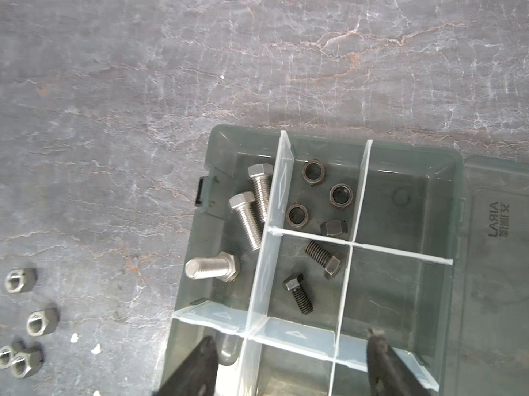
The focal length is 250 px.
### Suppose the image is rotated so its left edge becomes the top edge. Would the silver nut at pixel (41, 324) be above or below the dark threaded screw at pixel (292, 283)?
above

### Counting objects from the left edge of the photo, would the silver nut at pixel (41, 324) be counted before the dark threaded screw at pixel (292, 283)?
yes

